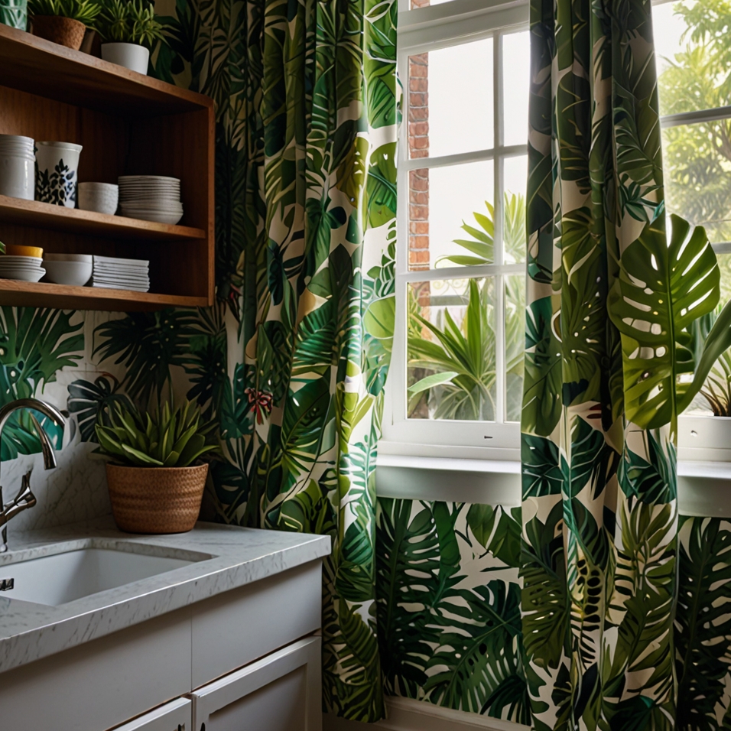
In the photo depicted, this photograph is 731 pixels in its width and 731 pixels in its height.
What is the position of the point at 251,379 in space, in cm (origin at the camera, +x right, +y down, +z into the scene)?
(-31, 4, 213)

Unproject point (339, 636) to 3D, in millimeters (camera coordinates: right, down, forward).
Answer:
(-64, 675, 1948)

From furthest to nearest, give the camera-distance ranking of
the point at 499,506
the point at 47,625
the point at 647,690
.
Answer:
the point at 499,506 > the point at 647,690 > the point at 47,625

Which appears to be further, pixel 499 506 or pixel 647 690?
pixel 499 506

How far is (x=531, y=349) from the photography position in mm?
1777

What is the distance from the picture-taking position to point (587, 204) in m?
1.68

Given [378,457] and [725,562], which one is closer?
[725,562]

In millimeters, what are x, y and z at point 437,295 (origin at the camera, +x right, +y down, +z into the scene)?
(198, -192, 2147)

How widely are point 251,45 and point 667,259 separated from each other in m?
1.26

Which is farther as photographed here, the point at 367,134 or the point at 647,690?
the point at 367,134

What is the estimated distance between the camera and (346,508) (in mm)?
1935

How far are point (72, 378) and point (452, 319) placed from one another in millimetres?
1019

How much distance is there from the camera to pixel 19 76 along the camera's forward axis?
1.78 metres

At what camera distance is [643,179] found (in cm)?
161

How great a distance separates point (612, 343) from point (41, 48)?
135 centimetres

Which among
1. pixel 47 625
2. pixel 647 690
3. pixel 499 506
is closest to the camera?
pixel 47 625

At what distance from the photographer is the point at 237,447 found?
2.15 m

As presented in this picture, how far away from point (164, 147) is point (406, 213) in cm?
68

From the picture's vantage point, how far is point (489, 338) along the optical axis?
81.5 inches

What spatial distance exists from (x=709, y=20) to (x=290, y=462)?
1453 millimetres

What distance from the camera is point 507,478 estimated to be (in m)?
1.87

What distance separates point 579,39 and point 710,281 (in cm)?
61

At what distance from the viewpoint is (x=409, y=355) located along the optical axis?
218cm
